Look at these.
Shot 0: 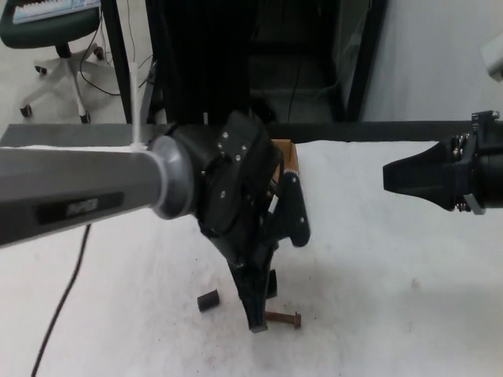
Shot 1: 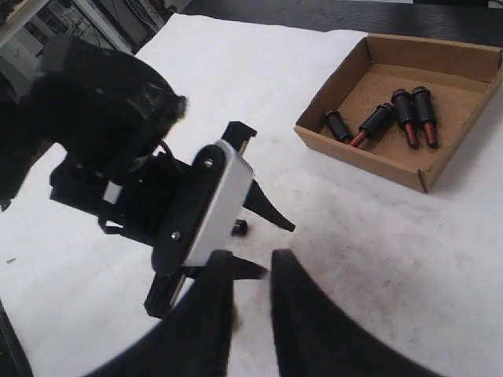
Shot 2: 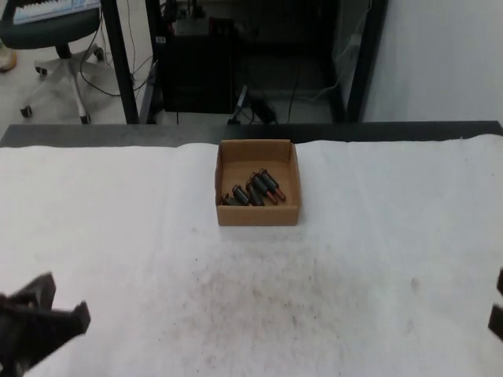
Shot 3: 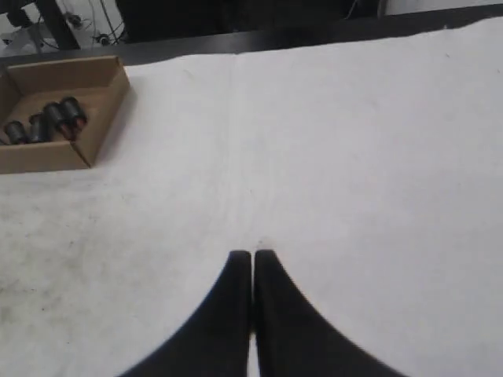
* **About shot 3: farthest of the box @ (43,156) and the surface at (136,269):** box @ (43,156)
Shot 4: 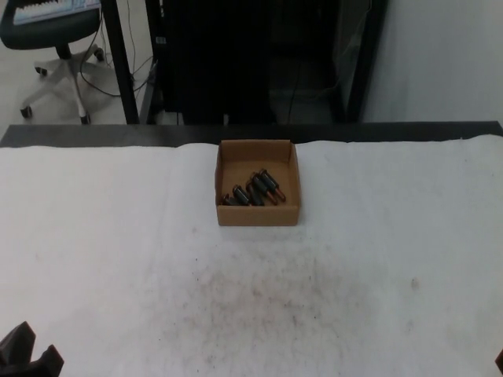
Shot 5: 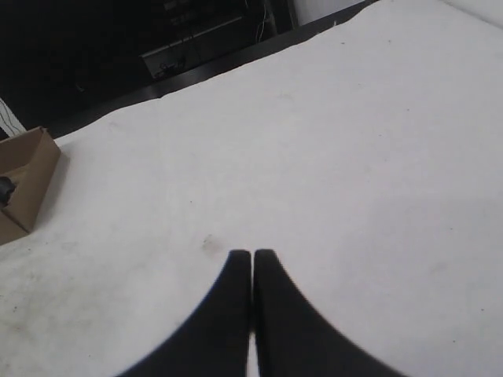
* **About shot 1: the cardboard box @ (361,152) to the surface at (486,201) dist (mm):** 115
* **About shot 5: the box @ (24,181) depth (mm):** 407
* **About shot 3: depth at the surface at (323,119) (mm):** 410
